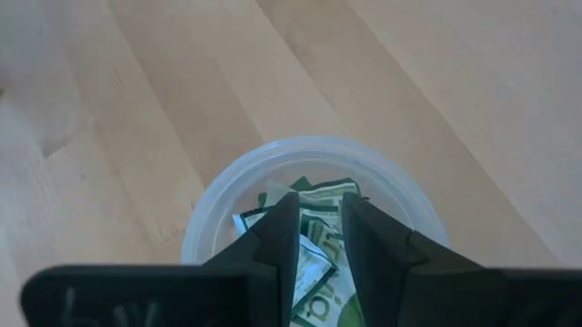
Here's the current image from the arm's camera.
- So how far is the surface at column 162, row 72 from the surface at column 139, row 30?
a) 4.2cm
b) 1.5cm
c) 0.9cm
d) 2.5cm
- a
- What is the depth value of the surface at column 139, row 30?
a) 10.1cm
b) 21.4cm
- b
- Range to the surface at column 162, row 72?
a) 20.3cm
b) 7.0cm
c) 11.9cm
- a
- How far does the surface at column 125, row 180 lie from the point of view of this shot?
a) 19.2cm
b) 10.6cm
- a
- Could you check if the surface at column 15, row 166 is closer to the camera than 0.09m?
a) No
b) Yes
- a
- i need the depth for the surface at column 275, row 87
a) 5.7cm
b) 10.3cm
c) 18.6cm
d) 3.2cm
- c
